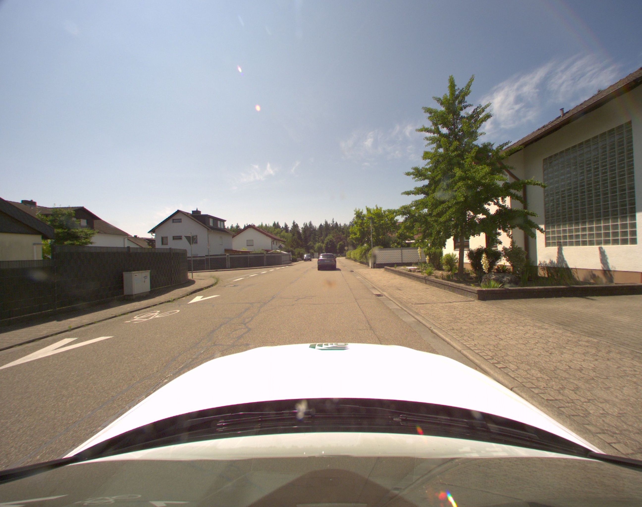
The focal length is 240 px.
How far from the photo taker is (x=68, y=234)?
18957 millimetres

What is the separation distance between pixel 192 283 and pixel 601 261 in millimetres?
17941

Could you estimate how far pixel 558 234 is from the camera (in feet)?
34.2

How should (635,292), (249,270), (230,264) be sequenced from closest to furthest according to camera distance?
(635,292) → (249,270) → (230,264)

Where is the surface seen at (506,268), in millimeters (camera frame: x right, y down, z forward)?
(8482, 751, 11277)

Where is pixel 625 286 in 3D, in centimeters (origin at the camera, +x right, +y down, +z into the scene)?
(845, 96, 677)

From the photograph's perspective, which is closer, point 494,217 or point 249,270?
point 494,217

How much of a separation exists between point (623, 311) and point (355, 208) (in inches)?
913

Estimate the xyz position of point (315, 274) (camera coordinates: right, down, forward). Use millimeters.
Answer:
(-716, 1646, 17929)

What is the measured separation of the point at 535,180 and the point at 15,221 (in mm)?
24612

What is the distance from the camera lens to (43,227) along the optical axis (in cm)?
1224

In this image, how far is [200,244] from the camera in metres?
35.3

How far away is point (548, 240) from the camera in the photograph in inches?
432

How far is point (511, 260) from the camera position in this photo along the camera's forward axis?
943cm

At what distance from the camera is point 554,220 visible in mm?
10724

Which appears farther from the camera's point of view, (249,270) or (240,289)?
(249,270)

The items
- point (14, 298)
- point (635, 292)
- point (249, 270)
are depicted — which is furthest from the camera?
point (249, 270)

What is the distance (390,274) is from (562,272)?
7833 mm

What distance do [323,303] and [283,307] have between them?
1226mm

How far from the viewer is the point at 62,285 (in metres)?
7.08

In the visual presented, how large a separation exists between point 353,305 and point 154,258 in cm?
944

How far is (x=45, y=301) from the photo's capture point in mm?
6647

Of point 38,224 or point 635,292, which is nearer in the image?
point 635,292
